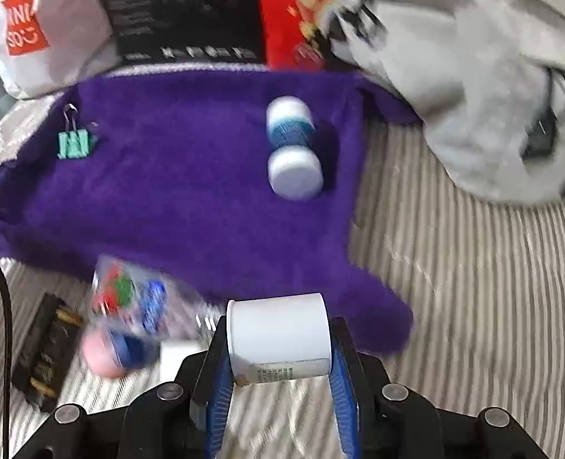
Q1. Quick one: depth of point column 156, row 102? No need to be exact.
A1. 32 cm

Q2. At what distance from the camera does point column 86, row 393 appear? No need to be exact.
A2. 18 cm

Q3. Estimate the distance that separates point column 86, row 393 and point column 128, row 108. No need to be exact.
A3. 28 cm

Q4. Who's farther from the camera here, point column 128, row 108 or point column 501, row 362?
A4. point column 128, row 108

Q5. Depth to point column 160, row 85, please. No need to be exact.
A5. 32 cm

Q6. Which one's further back, point column 239, row 324 or point column 259, row 77?
A6. point column 259, row 77

Q7. Find the distance between point column 501, row 362 and point column 239, row 324. No need to be exact.
A7. 18 cm

